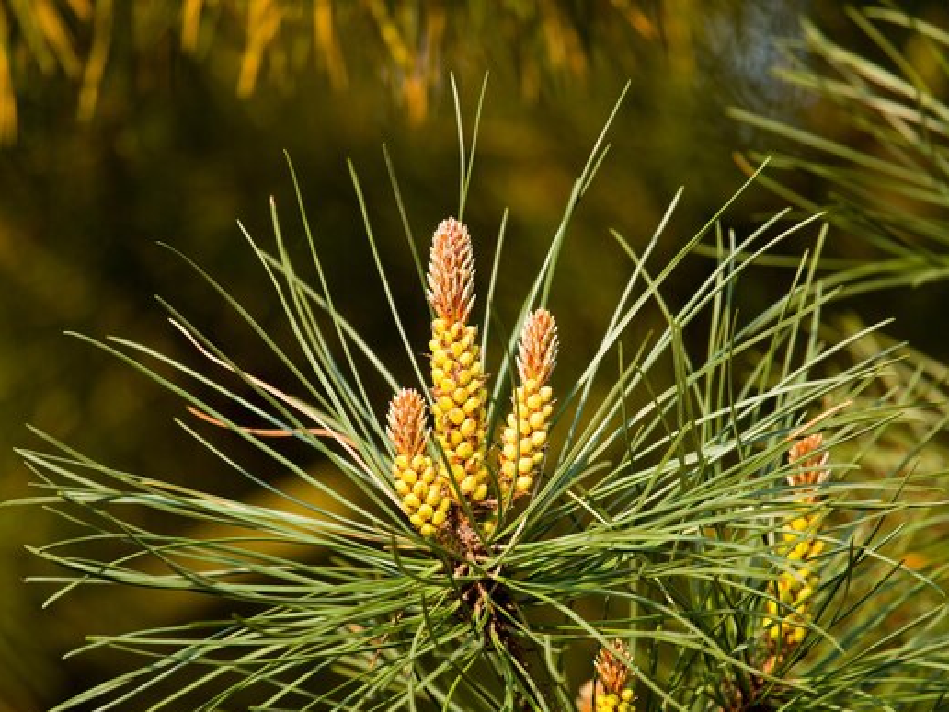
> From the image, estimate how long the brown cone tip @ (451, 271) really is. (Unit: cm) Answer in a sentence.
From one end to the other, the brown cone tip @ (451, 271) is roughly 2.3 centimeters.
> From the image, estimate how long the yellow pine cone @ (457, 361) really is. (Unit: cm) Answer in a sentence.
From one end to the other, the yellow pine cone @ (457, 361) is roughly 6.3 centimeters.
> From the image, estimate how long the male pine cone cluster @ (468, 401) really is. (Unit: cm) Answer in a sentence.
From one end to the other, the male pine cone cluster @ (468, 401) is roughly 7.0 centimeters.
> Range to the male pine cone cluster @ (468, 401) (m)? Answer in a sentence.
The male pine cone cluster @ (468, 401) is at a depth of 0.507 meters.
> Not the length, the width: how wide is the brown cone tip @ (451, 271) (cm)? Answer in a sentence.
The true width of the brown cone tip @ (451, 271) is 1.0 centimeters.
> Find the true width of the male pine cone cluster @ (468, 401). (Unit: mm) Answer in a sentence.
Edge to edge, the male pine cone cluster @ (468, 401) spans 36 millimeters.
